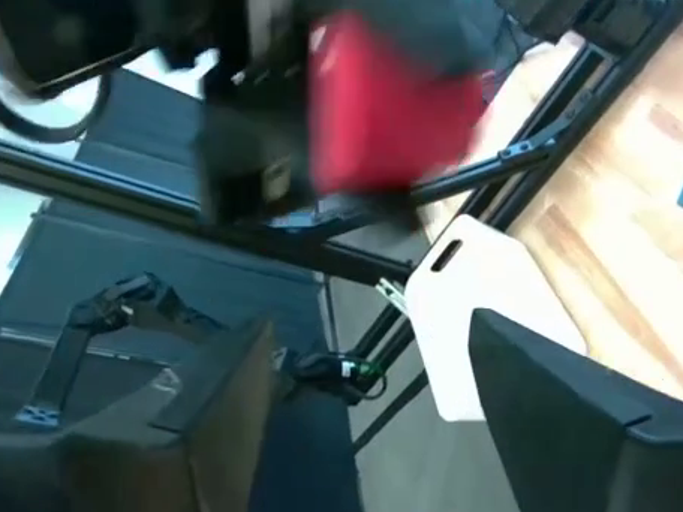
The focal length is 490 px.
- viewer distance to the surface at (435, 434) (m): 1.890
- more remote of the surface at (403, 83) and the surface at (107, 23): surface at (107, 23)
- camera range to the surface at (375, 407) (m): 2.354
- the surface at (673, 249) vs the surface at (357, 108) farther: surface at (673, 249)
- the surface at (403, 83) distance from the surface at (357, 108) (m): 0.010
